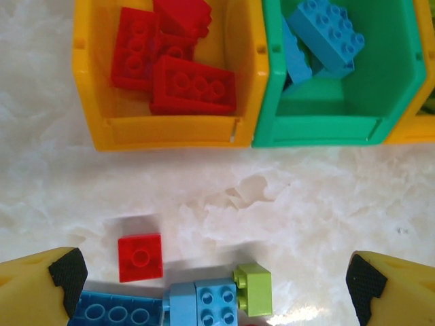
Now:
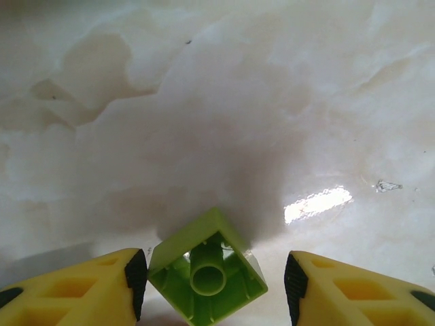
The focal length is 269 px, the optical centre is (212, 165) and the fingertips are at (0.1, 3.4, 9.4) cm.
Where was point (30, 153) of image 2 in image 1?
[216, 216]
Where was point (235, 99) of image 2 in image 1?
[303, 210]
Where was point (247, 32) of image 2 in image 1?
[310, 185]
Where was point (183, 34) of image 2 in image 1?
[287, 181]
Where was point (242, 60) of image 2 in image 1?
[308, 195]
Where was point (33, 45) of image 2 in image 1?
[231, 174]
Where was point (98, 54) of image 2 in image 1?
[255, 182]
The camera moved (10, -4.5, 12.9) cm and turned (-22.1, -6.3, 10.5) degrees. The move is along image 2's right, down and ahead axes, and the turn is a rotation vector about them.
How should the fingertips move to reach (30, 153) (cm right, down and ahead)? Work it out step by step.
Match in image 1: (216, 216)
Lens distortion: small
With the camera's turn undone = (216, 216) rotated by (22.1, 6.3, -10.5) degrees = (246, 107)
Shift in x = 246 − 30 = 216 px
Pixels from centre = 246 − 212 = 34 px
Depth = (focal length × move right − pixels from centre × move ahead) ÷ shift = (269 × 10 − 34 × 12.9) ÷ 216 = (2690 − 438.6) ÷ 216 = 2251.4 ÷ 216 = 10.4 cm
Right of the camera ≈ -7.2 cm
Down from the camera ≈ -0.5 cm
From the fingertips = (right, down, depth) − fingertips = (-7.2, -0.5, 10.4) − (0.1, 3.4, 9.4) = (-7.3, -3.9, 1.0) cm
Would the fingertips close on that exact spot? no
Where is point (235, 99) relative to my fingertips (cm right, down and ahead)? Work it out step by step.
Match in image 1: (303, 210)
Lens distortion: small
With the camera's turn undone = (303, 210) rotated by (22.1, 6.3, -10.5) degrees = (337, 83)
Shift in x = 337 − 235 = 102 px
Pixels from centre = 337 − 212 = 125 px
Depth = (focal length × move right − pixels from centre × move ahead) ÷ shift = (269 × 10 − 125 × 12.9) ÷ 102 = (2690 − 1612.5) ÷ 102 = 1077.5 ÷ 102 = 10.6 cm
Right of the camera = (x − centre x) × depth ÷ focal length = (235 − 212) × 10.6 ÷ 269 = 0.9 cm
Down from the camera = (y − centre y) × depth ÷ focal length = (99 − 165) × 10.6 ÷ 269 = -2.6 cm
From the fingertips = (right, down, depth) − fingertips = (0.9, -2.6, 10.6) − (0.1, 3.4, 9.4) = (0.8, -6.0, 1.2) cm
Would the fingertips close on that exact spot? no
